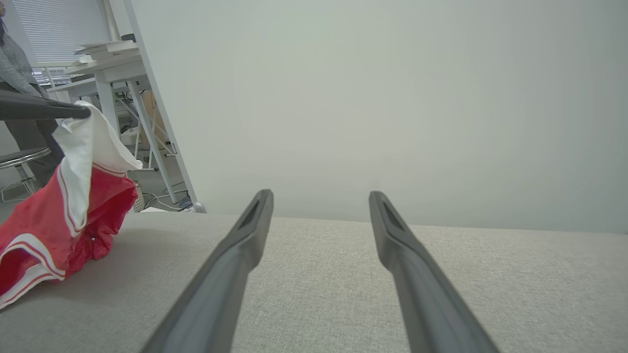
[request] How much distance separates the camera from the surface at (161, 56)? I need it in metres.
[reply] Roughly 0.646 metres.
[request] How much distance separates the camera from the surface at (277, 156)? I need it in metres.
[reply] Roughly 0.659 metres.
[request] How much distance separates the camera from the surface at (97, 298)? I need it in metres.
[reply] Roughly 0.297 metres.
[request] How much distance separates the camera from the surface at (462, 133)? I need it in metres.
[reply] Roughly 0.498 metres.
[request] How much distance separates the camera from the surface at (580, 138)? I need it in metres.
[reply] Roughly 0.437 metres.
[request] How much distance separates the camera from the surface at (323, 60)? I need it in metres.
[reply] Roughly 0.520 metres.
